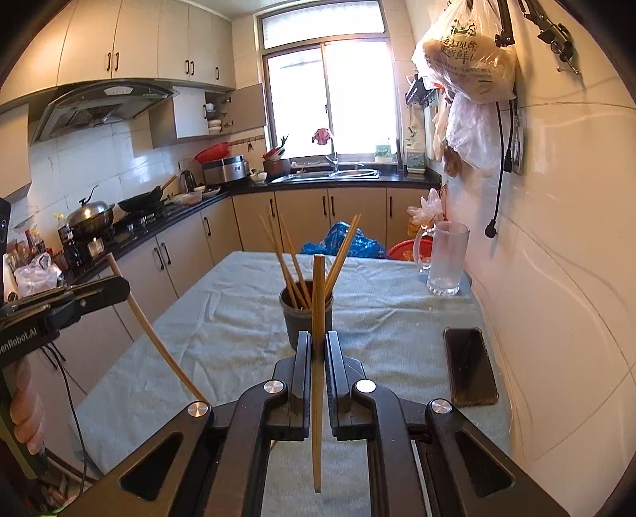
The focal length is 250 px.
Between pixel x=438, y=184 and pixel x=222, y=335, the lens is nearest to pixel x=222, y=335.
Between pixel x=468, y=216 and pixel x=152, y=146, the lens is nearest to pixel x=468, y=216.
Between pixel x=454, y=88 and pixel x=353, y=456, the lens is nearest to pixel x=353, y=456.
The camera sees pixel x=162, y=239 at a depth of 43.3 in.
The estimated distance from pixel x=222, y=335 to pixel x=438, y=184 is 54.8 in.
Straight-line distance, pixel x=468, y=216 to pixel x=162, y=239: 56.7 in.
